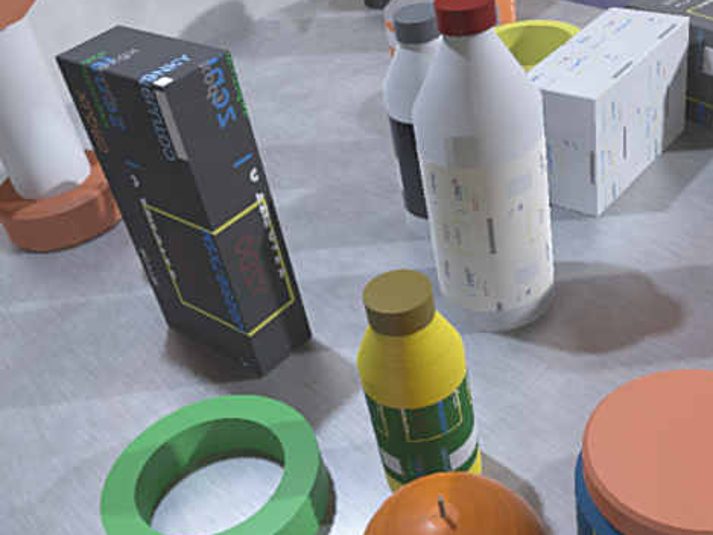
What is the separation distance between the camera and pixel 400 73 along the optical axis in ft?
1.834

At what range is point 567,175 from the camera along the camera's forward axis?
597 millimetres

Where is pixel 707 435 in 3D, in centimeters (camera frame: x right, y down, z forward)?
(12.4, 5.9, 31.2)

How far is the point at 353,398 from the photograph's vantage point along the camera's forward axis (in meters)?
0.505

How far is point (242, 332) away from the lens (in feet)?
1.698

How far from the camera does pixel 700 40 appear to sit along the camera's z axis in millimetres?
632

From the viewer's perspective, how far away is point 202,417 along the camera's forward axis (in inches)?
18.95

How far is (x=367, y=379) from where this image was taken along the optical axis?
397mm

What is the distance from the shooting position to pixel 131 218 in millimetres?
533

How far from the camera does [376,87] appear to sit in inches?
32.28

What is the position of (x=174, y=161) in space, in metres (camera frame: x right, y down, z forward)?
(-0.090, -0.052, 0.459)

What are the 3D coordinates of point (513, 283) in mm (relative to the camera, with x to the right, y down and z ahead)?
(88, 9, 508)
